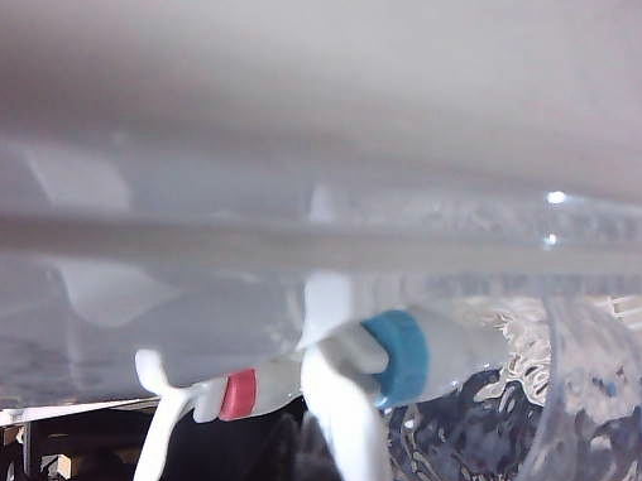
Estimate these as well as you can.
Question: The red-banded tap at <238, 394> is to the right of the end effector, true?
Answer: no

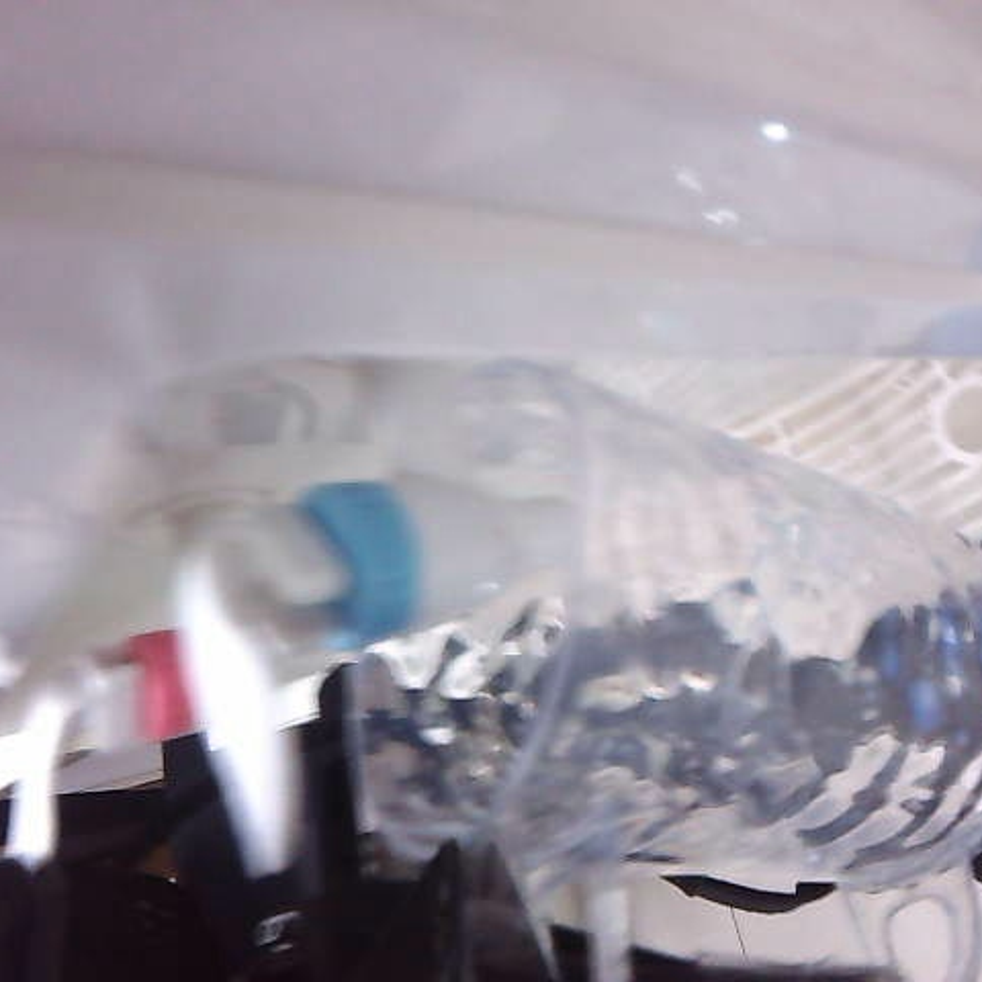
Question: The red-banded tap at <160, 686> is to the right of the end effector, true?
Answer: no

